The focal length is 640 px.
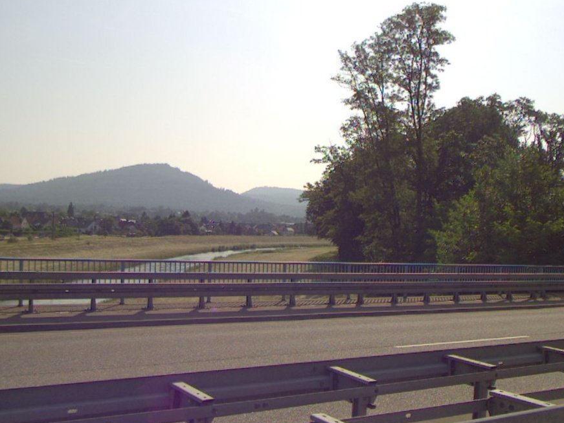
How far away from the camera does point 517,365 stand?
5526 millimetres

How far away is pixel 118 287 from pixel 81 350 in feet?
12.9

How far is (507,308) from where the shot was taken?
19114 millimetres

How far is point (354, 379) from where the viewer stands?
456cm

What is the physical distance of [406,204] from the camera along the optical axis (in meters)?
63.6

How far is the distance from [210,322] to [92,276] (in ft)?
9.03

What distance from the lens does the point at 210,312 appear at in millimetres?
14118

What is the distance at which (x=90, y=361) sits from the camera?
8729mm

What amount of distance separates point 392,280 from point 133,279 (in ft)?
25.9

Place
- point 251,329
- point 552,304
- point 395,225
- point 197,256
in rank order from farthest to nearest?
point 395,225 → point 552,304 → point 197,256 → point 251,329

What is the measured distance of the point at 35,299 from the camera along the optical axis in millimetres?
13552

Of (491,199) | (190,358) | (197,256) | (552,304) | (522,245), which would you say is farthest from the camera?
(491,199)

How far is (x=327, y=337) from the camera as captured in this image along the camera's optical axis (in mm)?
12008

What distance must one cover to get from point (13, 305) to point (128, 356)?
4.70m

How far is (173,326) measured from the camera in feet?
41.2

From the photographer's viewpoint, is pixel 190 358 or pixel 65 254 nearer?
pixel 190 358

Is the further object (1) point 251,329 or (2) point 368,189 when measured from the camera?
(2) point 368,189

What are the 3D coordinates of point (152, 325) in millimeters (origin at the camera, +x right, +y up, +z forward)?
(-2612, -2199, 12545)

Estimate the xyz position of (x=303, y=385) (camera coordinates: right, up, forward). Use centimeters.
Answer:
(15, -124, 468)

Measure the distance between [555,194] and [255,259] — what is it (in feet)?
59.4

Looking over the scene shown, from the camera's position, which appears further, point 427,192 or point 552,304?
point 427,192

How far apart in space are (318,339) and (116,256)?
18.1 feet

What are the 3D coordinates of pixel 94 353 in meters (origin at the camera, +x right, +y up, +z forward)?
(-2.87, -2.07, 9.40)
